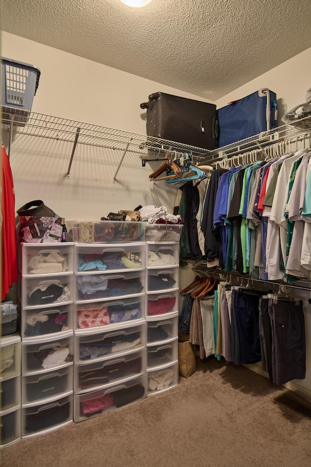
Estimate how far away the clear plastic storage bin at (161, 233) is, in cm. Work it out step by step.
Edge pixels: (145, 233), (181, 233)
Real size ≈ 28.0 cm
Apparent size = 181 - 145 = 36 px
Focal length ≈ 290 px
Distance from the camera = focal length * real size / apparent size = 290 * 28.0 / 36 = 225.6 cm
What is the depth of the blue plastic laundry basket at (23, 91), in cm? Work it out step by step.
Edge pixels: (19, 61), (19, 126)
Real size ≈ 37.5 cm
Apparent size = 126 - 61 = 65 px
Distance from the camera = focal length * real size / apparent size = 290 * 37.5 / 65 = 167.3 cm
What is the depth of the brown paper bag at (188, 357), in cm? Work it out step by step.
Edge pixels: (186, 341), (187, 378)
Real size ≈ 30.7 cm
Apparent size = sqrt((187 - 186)^2 + (378 - 341)^2) = 37 px
Distance from the camera = focal length * real size / apparent size = 290 * 30.7 / 37 = 240.6 cm
